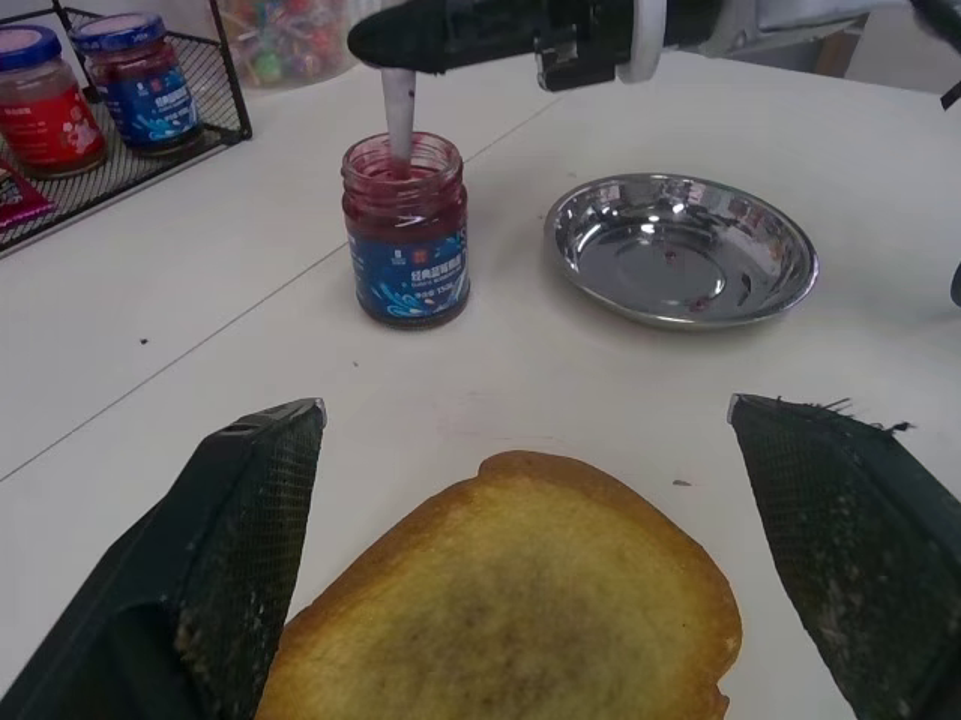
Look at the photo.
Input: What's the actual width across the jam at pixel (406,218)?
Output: 5.1 cm
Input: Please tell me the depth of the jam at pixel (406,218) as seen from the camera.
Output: 25.2 cm
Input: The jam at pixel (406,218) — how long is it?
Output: 7.3 cm
